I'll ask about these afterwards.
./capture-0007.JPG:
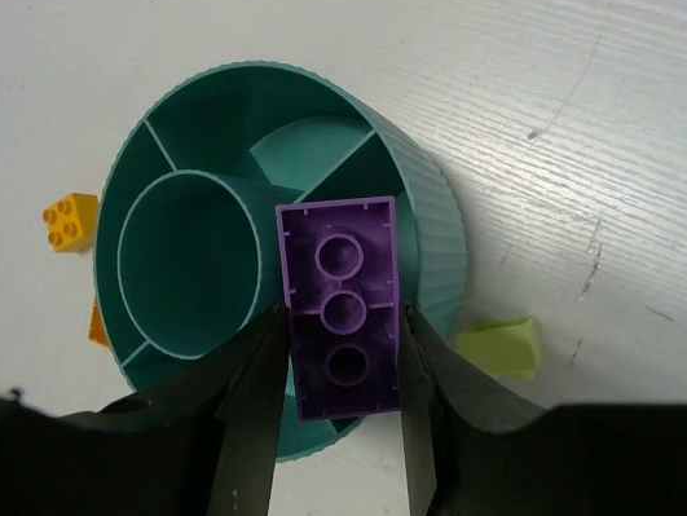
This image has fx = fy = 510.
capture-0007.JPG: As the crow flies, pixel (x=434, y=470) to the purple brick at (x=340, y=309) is 7.4 centimeters.
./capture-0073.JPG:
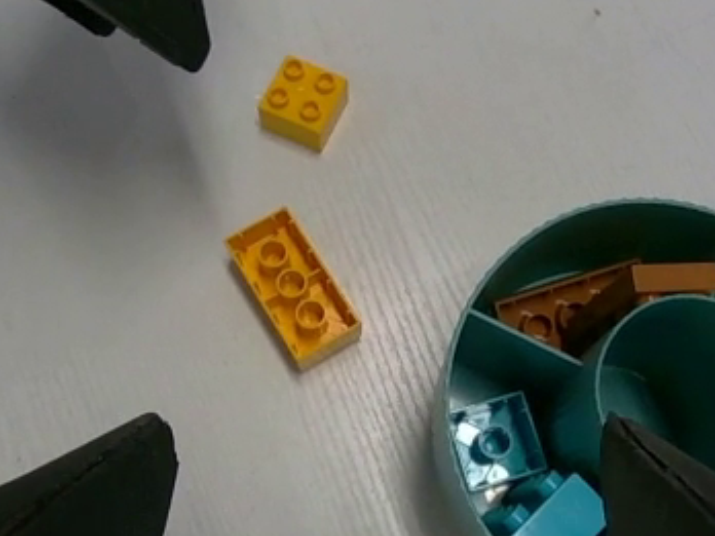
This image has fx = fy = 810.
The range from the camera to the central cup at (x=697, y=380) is 28.4 centimeters.
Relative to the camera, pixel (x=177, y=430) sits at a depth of 34.8 centimeters.
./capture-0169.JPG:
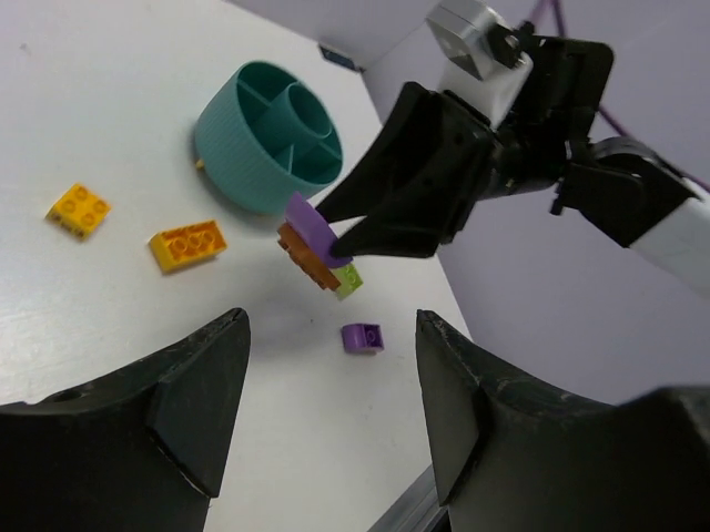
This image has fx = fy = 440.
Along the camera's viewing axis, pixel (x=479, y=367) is 9.2 centimeters out.
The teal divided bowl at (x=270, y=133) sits 44.2 centimeters from the camera.
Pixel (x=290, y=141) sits 44.0 centimeters from the camera.
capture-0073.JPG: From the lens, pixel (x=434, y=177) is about 38.9 centimeters away.
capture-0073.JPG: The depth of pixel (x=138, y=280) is 37.3 centimeters.
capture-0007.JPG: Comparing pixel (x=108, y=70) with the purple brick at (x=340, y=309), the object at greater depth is pixel (x=108, y=70).
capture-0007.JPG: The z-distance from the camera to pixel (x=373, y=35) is 26.6 centimeters.
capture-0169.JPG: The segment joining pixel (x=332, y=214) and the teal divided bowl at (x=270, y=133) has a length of 17.1 centimeters.
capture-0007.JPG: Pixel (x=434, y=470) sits 7.4 centimeters from the camera.
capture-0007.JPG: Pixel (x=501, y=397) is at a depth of 8.0 centimeters.
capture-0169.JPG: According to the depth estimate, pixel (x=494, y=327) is 82.1 centimeters from the camera.
